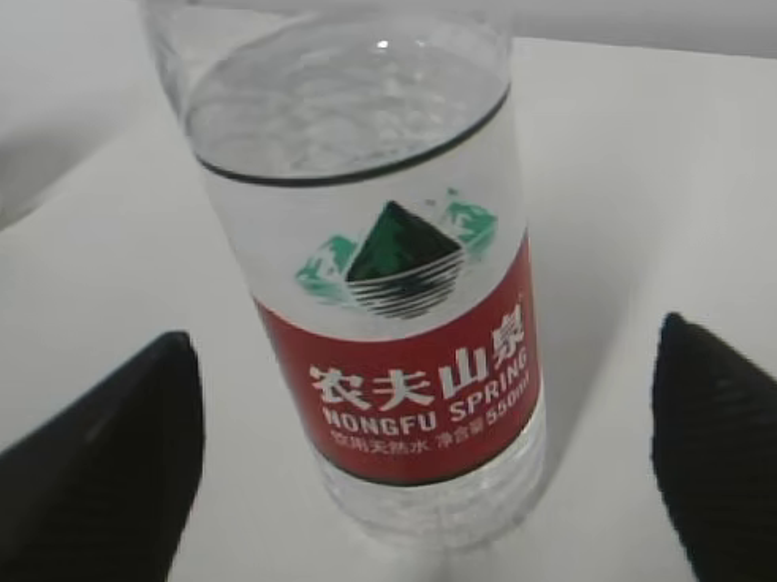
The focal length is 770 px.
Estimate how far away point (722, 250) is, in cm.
28.3
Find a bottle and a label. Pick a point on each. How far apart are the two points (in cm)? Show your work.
Bottle: pixel (407, 364), depth ≈ 15.7 cm
Label: pixel (390, 280), depth ≈ 14.4 cm
Gap in the image plane ≈ 1.8 cm
Depth gap = 15.7 − 14.4 = 1.3 cm
Distance = √(gap in the image plane² + depth gap²) = √(1.8² + 1.3²) = 2.2 cm
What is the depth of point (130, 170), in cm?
38.8
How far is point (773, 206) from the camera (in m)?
0.297
